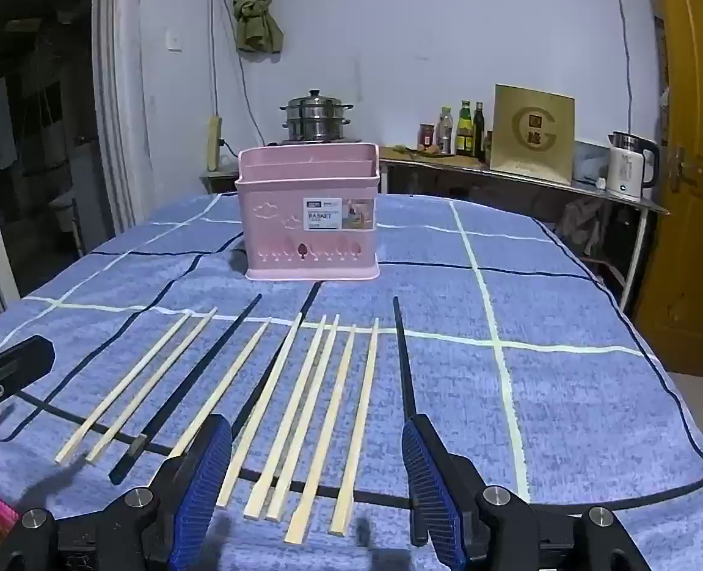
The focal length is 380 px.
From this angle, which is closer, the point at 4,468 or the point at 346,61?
the point at 4,468

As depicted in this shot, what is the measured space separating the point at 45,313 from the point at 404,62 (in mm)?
1682

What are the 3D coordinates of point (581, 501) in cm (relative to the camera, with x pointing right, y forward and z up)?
(12.9, 15.0, -11.0)

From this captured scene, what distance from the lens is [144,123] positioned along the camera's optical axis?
1113 mm

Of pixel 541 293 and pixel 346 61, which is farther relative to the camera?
pixel 346 61

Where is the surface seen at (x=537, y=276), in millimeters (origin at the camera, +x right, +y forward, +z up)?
(221, 407, 15)

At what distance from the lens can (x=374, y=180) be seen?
36.1cm

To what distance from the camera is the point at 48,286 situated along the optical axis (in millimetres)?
409

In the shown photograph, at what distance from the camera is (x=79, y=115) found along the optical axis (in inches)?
82.42

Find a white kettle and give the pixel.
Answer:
(630, 164)

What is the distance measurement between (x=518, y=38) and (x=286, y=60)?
1.104 m

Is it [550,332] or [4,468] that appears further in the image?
[550,332]

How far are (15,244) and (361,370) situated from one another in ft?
12.066

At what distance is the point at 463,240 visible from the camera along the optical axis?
0.524m

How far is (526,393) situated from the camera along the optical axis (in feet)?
0.769

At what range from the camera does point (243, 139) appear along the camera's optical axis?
1.663 meters

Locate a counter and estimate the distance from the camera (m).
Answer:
(529,176), 1.172 m

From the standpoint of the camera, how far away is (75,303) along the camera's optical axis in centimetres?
35.9

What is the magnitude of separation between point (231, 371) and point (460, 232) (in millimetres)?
425

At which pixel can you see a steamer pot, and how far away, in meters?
(316, 115), 1.402 meters
